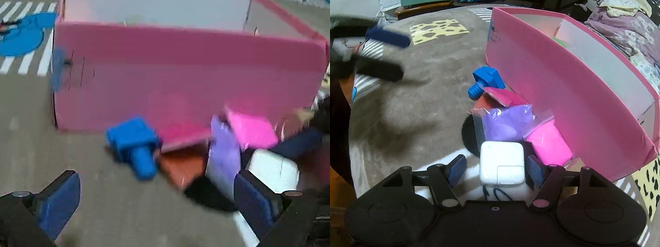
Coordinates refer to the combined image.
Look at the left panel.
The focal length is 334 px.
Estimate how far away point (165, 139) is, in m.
0.277
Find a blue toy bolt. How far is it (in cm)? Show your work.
Position in the image: (136, 145)
Edges: (123, 122), (151, 178)
Size in the image = √((151 - 123)² + (178 - 122)²) = 63 px
Physical size ≈ 5.1 cm
Depth = focal length · physical size / size in the image = 334 · 5.1 / 63 = 27.0 cm
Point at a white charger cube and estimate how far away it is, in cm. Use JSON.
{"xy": [274, 169], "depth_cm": 25.3}
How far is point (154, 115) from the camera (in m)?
0.310
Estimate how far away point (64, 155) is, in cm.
27.1
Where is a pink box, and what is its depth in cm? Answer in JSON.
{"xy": [187, 72], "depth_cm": 29.2}
